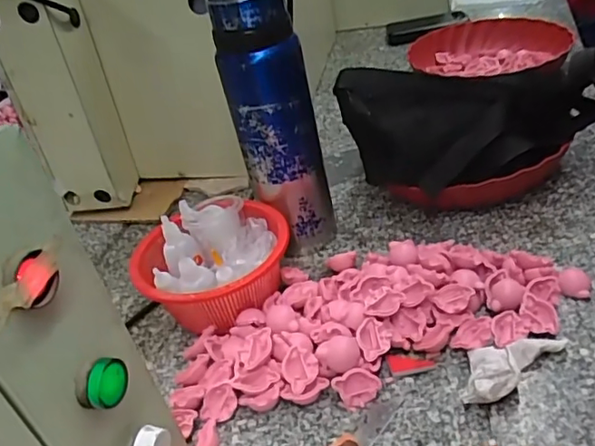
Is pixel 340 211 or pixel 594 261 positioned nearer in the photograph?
pixel 594 261

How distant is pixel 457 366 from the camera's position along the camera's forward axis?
46.0cm

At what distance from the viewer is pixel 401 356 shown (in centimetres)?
47.2

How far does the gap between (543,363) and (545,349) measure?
0.038 ft

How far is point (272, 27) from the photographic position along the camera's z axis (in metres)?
0.496

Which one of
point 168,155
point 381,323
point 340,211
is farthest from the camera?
point 168,155

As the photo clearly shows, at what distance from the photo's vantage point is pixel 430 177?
1.943ft

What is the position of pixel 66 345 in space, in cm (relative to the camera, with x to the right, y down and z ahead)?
(-12.4, 6.6, 30.8)

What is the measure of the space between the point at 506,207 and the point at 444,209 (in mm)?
67

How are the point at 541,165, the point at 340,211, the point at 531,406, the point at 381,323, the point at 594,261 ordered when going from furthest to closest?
the point at 340,211
the point at 541,165
the point at 594,261
the point at 381,323
the point at 531,406

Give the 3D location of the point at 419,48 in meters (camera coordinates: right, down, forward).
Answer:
(0.205, -0.293, 0.952)

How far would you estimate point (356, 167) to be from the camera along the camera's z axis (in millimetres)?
758

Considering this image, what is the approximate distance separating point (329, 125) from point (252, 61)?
15.20 inches

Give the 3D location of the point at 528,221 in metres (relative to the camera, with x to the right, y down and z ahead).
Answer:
(0.242, -0.001, 0.592)

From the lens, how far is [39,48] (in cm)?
62.5

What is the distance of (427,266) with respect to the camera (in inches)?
19.83

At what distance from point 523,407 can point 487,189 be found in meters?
0.240

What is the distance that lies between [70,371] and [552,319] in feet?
1.215

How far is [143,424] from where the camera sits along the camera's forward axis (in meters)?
0.371

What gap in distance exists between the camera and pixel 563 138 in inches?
23.68

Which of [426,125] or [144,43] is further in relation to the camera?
[144,43]

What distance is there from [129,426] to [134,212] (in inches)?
16.92
